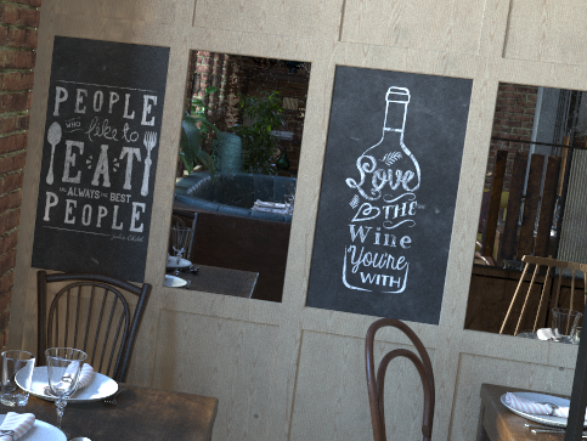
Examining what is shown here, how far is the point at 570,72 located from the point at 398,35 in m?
0.51

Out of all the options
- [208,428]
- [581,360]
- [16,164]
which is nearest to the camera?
[581,360]

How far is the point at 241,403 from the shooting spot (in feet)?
11.5

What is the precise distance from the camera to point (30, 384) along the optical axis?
8.99 ft

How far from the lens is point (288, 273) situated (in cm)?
344

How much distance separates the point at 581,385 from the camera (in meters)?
1.66

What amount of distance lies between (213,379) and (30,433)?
1.15 metres

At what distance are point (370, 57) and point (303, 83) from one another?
216 millimetres

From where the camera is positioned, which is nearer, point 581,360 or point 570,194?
point 581,360

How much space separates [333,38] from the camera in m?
3.34

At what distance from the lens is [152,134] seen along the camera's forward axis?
3.40 metres

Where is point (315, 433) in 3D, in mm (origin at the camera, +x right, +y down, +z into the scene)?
(65, 676, 3513)

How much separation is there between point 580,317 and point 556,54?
0.80m

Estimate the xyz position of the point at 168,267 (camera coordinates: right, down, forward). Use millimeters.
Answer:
(-402, 154, 3452)

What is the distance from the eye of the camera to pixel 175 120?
338 centimetres

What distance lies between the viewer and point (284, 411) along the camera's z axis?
3.50m

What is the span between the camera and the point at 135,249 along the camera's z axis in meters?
3.45

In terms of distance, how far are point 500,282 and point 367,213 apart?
17.7 inches

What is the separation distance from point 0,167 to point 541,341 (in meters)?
1.73

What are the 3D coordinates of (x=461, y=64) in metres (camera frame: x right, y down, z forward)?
(0.50, -0.47, 3.34)

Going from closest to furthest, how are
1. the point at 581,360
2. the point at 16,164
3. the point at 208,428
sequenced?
the point at 581,360 → the point at 208,428 → the point at 16,164

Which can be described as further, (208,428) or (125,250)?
(125,250)

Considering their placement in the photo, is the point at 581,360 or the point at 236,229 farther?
the point at 236,229
